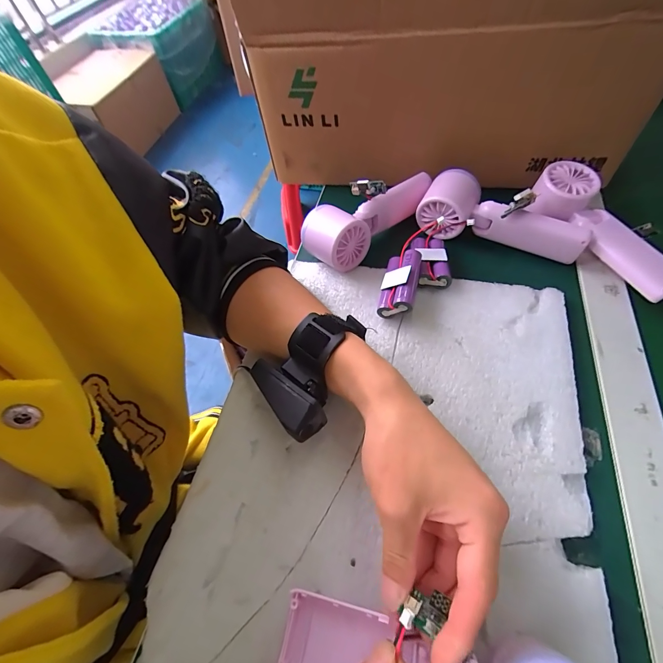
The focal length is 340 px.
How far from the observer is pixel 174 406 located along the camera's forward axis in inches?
11.28

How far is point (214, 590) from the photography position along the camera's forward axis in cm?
21.9

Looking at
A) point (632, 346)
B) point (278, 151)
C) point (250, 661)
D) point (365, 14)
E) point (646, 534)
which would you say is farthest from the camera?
point (278, 151)

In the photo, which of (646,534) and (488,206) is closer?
(646,534)

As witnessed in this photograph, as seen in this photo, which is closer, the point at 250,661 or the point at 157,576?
the point at 250,661

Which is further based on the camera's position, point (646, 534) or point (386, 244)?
point (386, 244)

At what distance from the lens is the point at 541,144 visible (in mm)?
503

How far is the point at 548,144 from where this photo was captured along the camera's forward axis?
1.637 ft

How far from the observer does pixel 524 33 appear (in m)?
0.288

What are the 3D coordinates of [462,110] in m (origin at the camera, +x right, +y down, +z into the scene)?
(0.179, -0.303, 0.459)

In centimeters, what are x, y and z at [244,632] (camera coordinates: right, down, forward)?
(-5.4, 18.7, 20.8)

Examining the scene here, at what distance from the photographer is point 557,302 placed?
0.314 meters

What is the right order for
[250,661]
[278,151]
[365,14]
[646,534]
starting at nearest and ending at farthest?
[250,661]
[646,534]
[365,14]
[278,151]

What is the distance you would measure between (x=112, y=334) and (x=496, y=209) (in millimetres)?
362

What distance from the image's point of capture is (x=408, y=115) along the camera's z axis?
50.6 cm

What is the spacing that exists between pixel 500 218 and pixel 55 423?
389 millimetres

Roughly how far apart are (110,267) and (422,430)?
21.4cm

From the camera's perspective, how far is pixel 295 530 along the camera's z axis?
9.27 inches

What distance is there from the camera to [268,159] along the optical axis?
183.8cm

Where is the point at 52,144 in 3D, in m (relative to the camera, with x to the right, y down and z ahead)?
(-0.166, -0.111, 0.200)

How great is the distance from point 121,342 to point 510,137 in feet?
1.890

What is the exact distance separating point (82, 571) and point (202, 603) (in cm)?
7.9

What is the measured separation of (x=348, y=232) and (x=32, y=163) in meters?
0.234
